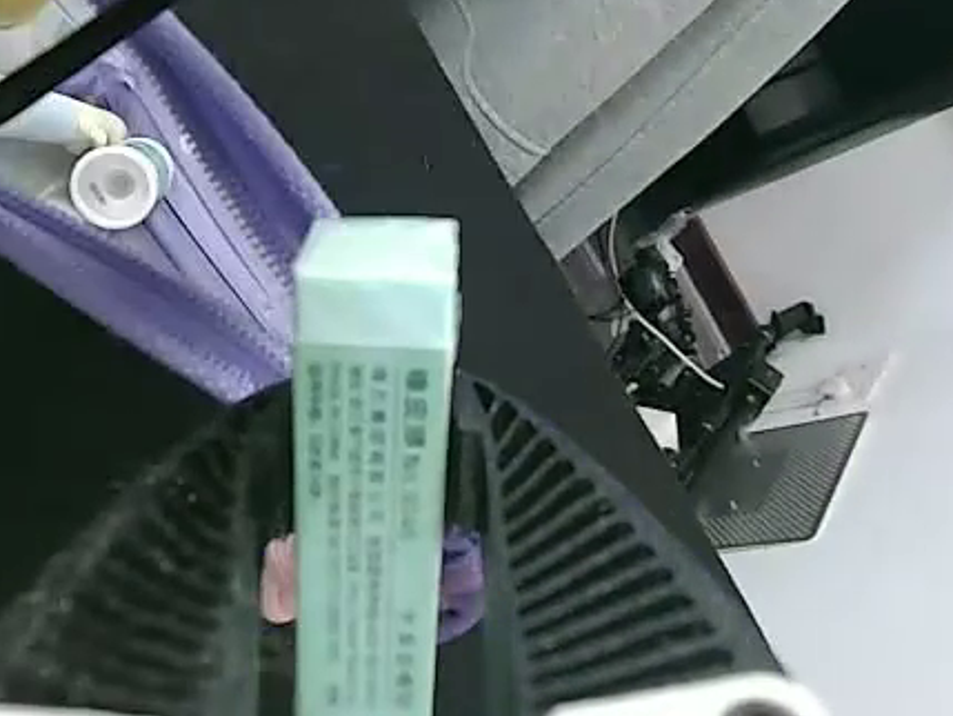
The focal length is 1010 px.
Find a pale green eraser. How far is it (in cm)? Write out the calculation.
Pixel: (376, 472)
Opposite edges: (294, 477), (445, 481)
Size in the image = √((445 - 294)² + (481 - 477)²) = 151 px
Real size ≈ 1.8 cm
Distance = focal length × real size / size in the image = 1010 × 1.8 / 151 = 12.0 cm
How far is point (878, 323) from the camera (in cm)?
165.5
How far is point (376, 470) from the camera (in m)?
0.122
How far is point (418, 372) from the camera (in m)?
0.120
